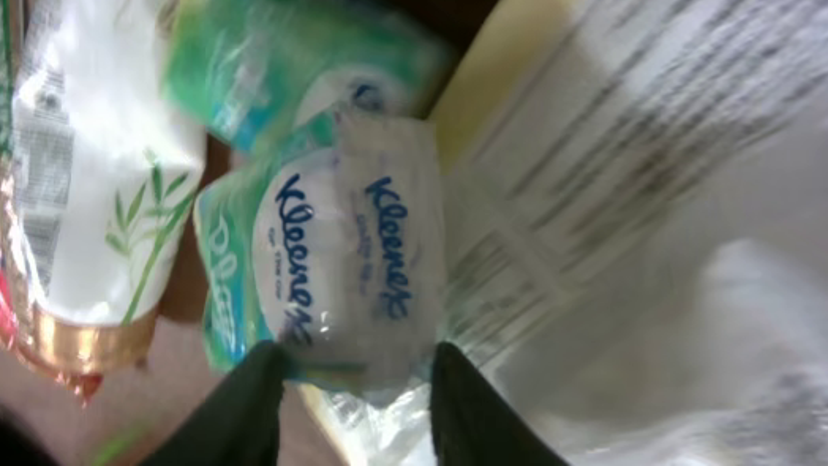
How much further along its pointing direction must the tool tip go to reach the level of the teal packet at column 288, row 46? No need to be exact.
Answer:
Moving straight along its axis, the tool tip reaches the level of the teal packet at column 288, row 46 after 6 cm.
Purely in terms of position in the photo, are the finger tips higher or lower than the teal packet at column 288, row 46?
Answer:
In the photo, the finger tips appear lower than the teal packet at column 288, row 46.
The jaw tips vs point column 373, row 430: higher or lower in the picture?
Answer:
The jaw tips are higher in the picture.
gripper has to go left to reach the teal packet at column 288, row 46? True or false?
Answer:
True.
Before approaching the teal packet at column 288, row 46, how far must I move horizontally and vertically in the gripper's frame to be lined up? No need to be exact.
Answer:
The sideways and vertical offset from the gripper's axis to the teal packet at column 288, row 46 is 2 cm left and 5 cm up.
